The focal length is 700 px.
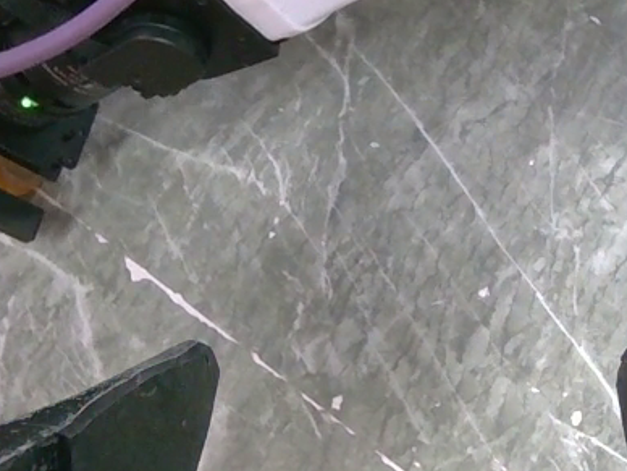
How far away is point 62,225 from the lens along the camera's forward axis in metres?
0.514

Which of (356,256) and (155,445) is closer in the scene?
(155,445)

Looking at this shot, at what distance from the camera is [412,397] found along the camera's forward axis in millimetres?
411

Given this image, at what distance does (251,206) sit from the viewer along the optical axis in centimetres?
48.9

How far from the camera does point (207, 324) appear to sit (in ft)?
1.509

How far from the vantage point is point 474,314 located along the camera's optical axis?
1.386 ft

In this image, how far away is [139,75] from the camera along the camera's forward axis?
0.317 metres

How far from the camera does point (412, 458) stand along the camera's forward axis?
396mm

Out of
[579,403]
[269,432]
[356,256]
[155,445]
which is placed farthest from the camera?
[356,256]

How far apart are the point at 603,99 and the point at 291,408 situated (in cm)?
29.5

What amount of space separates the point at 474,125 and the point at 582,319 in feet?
0.510

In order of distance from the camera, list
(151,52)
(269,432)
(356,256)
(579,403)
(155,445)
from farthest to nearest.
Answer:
(356,256), (269,432), (579,403), (151,52), (155,445)

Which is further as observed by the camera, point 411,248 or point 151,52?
point 411,248

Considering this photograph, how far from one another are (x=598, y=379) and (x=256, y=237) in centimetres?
23.8

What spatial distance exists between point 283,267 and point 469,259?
121 millimetres

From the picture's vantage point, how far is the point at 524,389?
397 millimetres

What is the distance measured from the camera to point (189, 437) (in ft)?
0.459

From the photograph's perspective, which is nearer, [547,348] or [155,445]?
[155,445]

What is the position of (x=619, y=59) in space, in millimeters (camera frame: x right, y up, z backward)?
(217, 127, -474)

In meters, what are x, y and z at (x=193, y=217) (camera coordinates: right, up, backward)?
(-0.078, 0.011, -0.495)

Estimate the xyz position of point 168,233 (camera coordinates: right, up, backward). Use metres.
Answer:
(-0.094, 0.000, -0.494)

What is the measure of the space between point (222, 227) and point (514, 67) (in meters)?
0.233

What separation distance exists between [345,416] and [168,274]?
15.3cm
